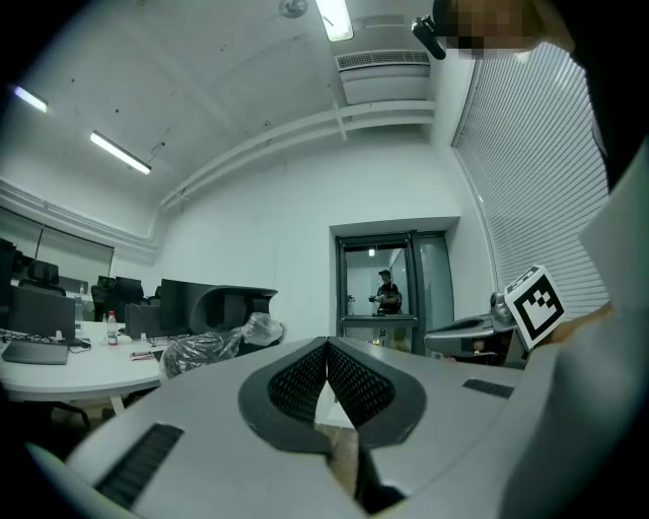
<question>Could you estimate how far the chair @ (x=218, y=323) is from the camera? Don't guess: give NOT_FOUND if it isn't shown.</question>
<answer>0.39 m.</answer>
<question>How distant is the spot at (x=236, y=222) from the spot at (x=336, y=180)?</question>
<answer>1.33 m.</answer>
